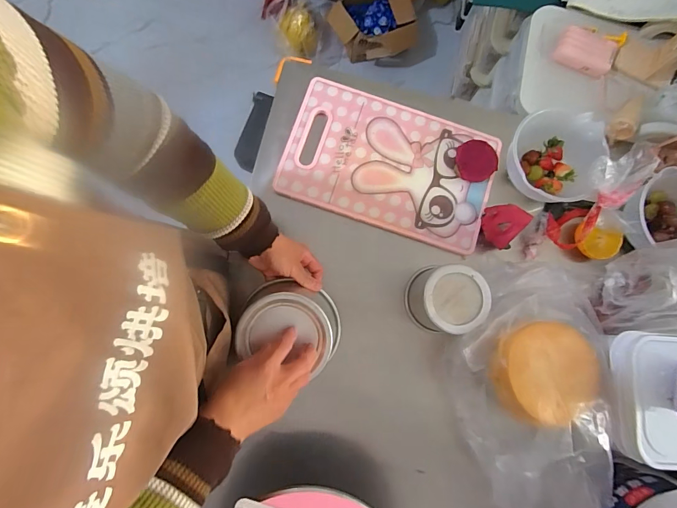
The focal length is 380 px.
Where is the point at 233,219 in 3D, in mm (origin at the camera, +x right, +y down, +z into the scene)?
(-134, -46, 492)

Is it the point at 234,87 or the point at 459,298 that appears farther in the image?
the point at 234,87

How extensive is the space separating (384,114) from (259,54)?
932 millimetres

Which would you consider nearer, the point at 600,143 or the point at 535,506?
the point at 535,506

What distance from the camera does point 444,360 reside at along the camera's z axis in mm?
601

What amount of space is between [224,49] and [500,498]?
1545mm

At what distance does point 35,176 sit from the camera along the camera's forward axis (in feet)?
0.791

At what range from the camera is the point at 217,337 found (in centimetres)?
47.8

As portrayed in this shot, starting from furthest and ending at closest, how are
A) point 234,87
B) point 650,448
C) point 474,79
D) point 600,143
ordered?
point 234,87 > point 474,79 > point 600,143 > point 650,448

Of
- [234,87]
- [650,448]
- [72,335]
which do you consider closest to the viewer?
[72,335]

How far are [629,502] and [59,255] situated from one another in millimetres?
682

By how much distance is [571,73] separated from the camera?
68.5 cm

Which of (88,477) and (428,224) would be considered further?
(428,224)

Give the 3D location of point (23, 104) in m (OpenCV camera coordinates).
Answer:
(-0.193, -0.093, 0.239)

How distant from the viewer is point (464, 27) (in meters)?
1.432

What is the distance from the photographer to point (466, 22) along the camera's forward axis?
1.404 meters

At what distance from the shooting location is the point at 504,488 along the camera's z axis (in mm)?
516

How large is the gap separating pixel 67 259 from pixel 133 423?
0.434 ft

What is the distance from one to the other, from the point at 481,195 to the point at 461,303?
0.702ft

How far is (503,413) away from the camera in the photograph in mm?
510

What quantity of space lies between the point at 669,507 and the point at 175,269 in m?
0.614

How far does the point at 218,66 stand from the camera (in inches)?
54.04

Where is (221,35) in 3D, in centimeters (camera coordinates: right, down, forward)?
(-43.8, -83.2, 141.7)
